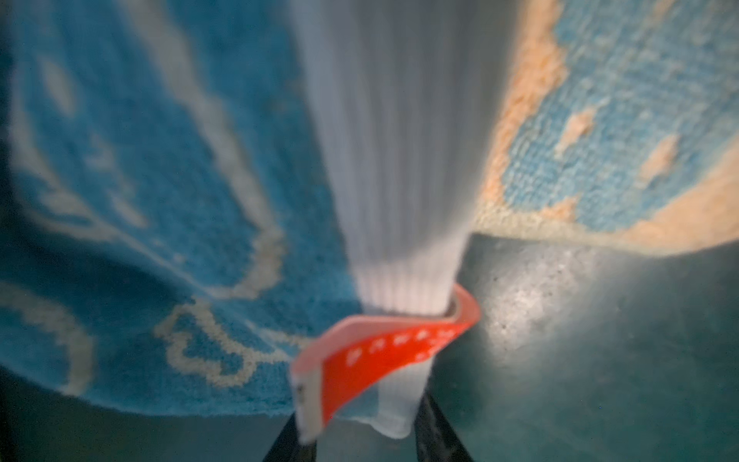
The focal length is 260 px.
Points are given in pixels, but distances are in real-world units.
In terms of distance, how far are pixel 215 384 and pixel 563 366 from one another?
0.119 metres

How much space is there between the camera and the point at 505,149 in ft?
0.200

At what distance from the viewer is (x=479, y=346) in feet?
0.281

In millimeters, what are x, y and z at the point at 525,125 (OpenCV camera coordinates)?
(36, -25, 58)

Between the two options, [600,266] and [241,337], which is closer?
[600,266]

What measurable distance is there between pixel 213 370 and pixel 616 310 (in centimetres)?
13.2

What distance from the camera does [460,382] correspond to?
0.296ft

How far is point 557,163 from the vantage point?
59 millimetres

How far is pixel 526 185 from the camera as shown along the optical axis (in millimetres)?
64

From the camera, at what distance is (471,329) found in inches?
3.33

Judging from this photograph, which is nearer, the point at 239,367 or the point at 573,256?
the point at 573,256

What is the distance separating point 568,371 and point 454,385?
36 millimetres

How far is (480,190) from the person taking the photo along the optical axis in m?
0.065

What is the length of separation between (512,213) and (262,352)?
92mm

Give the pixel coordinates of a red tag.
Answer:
(384, 351)

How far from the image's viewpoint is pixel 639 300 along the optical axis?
7.3 centimetres

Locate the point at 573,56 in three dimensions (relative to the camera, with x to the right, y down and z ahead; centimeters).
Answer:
(4.5, -3.8, 5.5)
